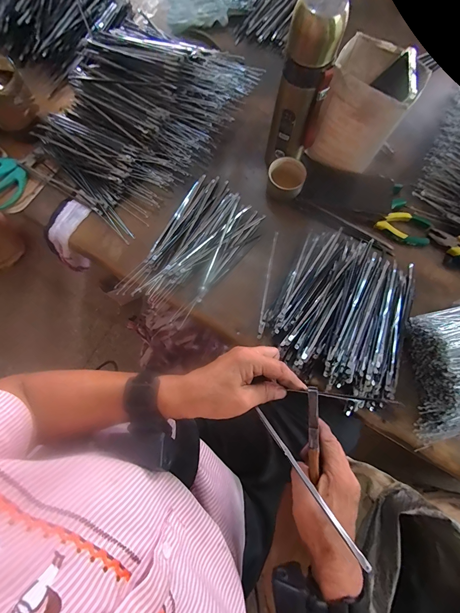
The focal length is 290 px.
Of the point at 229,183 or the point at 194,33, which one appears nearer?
the point at 229,183

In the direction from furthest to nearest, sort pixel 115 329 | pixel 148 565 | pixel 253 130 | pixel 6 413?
pixel 115 329 → pixel 253 130 → pixel 6 413 → pixel 148 565

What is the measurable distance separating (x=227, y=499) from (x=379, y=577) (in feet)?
1.033

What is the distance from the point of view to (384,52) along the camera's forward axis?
0.421 metres

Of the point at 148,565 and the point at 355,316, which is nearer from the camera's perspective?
the point at 148,565

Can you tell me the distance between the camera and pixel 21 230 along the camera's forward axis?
1084 mm

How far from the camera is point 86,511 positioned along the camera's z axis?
8.02 inches

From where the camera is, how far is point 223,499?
0.351 meters

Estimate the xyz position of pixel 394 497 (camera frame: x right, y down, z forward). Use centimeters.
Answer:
(28.4, 33.1, 49.9)

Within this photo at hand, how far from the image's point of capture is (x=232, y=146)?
1.822ft

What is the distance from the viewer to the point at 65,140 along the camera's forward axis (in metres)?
0.515

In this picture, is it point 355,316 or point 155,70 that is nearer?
point 355,316

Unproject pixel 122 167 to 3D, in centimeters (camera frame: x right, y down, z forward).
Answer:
(-18.6, -23.9, 49.6)

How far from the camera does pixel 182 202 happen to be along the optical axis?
1.692ft

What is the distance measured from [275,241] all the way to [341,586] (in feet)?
1.465

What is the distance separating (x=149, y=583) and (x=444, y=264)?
0.588m

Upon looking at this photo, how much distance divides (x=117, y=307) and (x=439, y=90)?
1089 millimetres

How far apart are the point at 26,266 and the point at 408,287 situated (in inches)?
50.17

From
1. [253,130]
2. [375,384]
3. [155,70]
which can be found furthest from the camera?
[253,130]

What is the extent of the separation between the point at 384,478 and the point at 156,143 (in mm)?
746

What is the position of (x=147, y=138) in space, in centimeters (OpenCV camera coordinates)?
(-14.5, -29.7, 51.0)

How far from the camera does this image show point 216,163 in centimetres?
54.4

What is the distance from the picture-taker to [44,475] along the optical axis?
20.2cm
